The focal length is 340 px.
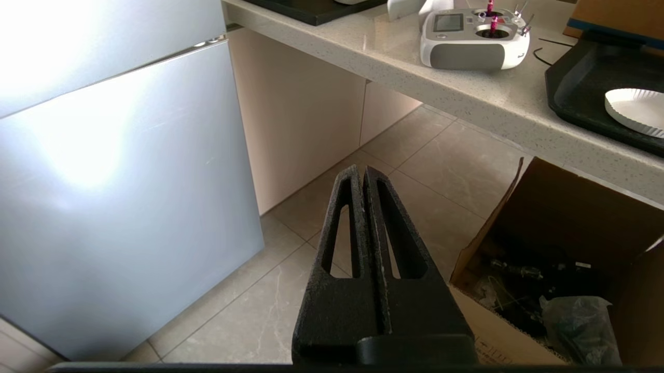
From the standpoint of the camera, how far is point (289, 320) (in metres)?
1.08

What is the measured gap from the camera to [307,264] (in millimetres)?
1213

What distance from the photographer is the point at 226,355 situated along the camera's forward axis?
1.00 metres

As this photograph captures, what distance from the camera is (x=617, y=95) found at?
50.5cm

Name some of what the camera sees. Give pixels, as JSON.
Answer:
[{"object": "open cardboard box", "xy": [560, 259]}]
